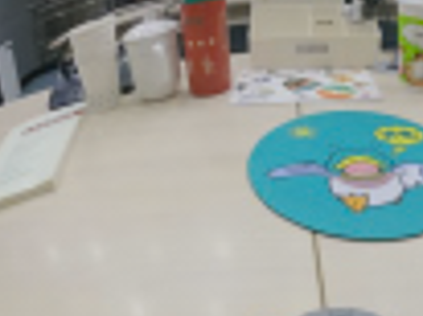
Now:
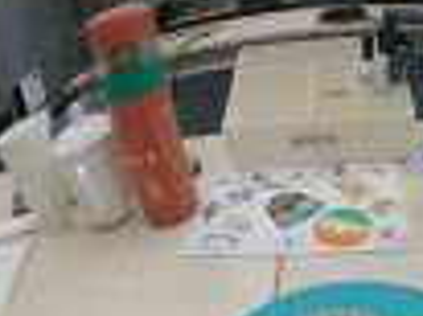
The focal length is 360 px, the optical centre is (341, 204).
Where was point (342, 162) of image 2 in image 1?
[331, 66]
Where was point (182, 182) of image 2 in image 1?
[225, 65]
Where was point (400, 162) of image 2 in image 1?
[370, 68]
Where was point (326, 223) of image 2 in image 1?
[325, 90]
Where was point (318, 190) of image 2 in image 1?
[316, 77]
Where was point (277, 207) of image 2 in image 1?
[289, 84]
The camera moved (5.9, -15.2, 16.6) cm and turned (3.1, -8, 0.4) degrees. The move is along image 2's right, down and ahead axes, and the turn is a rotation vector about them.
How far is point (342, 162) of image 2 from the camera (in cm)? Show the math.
Same point in image 1: (331, 66)
Lens distortion: too large to triangulate
Estimated depth: about 41.9 cm
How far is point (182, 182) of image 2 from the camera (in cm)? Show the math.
Same point in image 1: (225, 65)
Lens distortion: too large to triangulate
Estimated depth: about 33.4 cm
